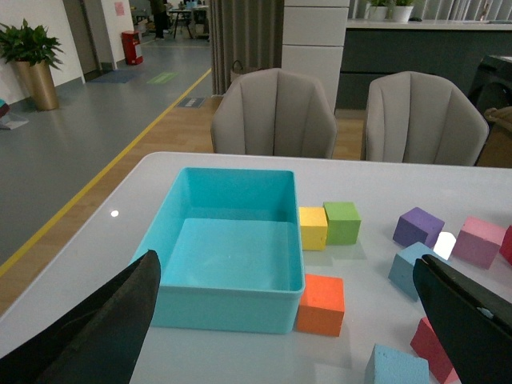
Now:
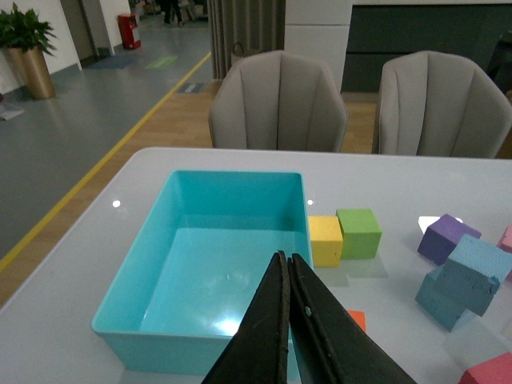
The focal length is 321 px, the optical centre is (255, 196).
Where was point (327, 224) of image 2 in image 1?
[315, 213]
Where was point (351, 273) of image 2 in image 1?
[335, 255]
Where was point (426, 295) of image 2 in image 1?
[396, 272]
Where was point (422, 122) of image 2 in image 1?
[404, 133]
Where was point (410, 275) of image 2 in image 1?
[385, 258]
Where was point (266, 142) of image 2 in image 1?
[263, 150]
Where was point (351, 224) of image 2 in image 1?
[335, 213]
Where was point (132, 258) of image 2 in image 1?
[150, 236]
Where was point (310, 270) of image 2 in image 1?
on the gripper
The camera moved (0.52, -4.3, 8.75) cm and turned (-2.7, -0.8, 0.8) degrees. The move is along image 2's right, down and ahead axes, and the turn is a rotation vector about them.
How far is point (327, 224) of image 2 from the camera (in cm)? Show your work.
Match in image 1: (315, 213)
Lens distortion: small
Without the rotation = (315, 213) rotated by (2.7, 0.8, -0.8) degrees = (320, 197)
Parallax in y = 197 − 224 = -27 px
Pixels from centre = 197 − 196 = 1 px
Depth = (focal length × move down − pixels from centre × move ahead) ÷ parallax = (321 × (-4.3) − 1 × 8.75) ÷ (-27) = (-1380.3 − 8.75) ÷ (-27) = -1389.05 ÷ (-27) = 51.4 cm
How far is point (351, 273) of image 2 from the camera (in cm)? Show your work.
Match in image 1: (335, 255)
Lens distortion: small
Without the rotation = (335, 255) rotated by (2.7, 0.8, -0.8) degrees = (340, 239)
Parallax in y = 239 − 273 = -34 px
Pixels from centre = 239 − 196 = 43 px
Depth = (focal length × move down − pixels from centre × move ahead) ÷ parallax = (321 × (-4.3) − 43 × 8.75) ÷ (-34) = (-1380.3 − 376.25) ÷ (-34) = -1756.55 ÷ (-34) = 51.7 cm
